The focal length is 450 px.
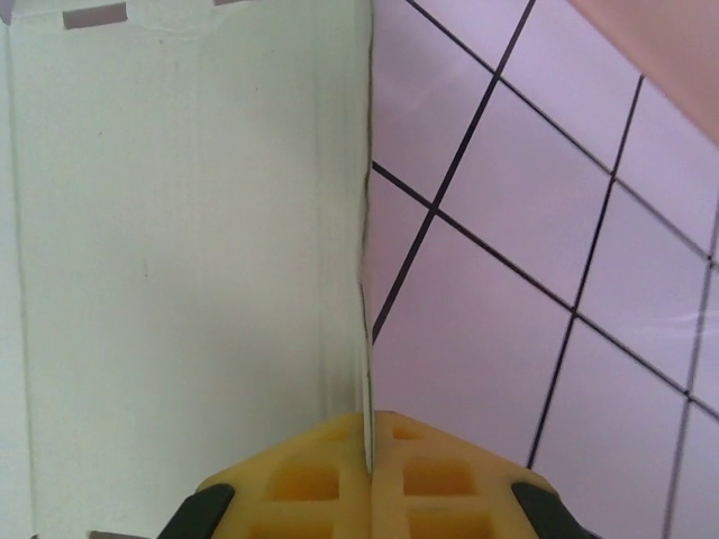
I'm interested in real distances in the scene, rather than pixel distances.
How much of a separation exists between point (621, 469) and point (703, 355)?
0.106 m

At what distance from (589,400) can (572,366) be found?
0.066ft

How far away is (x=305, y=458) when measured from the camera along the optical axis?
7.2cm

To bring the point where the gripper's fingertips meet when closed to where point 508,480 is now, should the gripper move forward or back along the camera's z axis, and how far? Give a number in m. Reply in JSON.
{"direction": "back", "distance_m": 0.030}

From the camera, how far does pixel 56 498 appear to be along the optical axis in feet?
0.444

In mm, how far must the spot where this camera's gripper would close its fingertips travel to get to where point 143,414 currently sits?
89

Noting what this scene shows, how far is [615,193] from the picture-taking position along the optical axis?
0.276m

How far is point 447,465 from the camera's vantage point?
70mm

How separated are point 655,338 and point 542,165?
0.411 feet

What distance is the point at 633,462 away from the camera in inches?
9.36

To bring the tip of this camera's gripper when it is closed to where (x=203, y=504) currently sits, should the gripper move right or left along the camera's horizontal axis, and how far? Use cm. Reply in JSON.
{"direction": "left", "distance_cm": 2.3}

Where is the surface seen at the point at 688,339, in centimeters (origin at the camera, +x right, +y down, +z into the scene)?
(20.7, 4.1, 27.7)

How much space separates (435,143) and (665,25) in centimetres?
22.0

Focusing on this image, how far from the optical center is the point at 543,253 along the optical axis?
241 mm

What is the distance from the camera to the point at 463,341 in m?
0.209

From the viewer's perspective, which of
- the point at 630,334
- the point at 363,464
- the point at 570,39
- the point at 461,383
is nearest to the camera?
the point at 363,464

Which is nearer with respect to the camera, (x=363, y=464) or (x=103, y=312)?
(x=363, y=464)

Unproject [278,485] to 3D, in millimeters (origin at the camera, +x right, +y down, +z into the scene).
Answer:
(-13, 33, 68)

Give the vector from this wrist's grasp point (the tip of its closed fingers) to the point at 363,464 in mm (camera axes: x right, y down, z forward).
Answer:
(-1, -5, -24)

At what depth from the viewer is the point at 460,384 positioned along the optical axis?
20.4 cm

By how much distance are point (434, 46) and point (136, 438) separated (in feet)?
0.757

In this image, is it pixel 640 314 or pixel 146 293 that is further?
pixel 640 314

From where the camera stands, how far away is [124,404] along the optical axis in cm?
14.3

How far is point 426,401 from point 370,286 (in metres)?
0.056

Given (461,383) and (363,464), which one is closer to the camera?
(363,464)

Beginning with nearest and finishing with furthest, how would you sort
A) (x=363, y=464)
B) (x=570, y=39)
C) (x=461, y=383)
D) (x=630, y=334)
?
(x=363, y=464) → (x=461, y=383) → (x=630, y=334) → (x=570, y=39)

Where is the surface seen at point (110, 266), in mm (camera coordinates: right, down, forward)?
(-82, -2, 145)
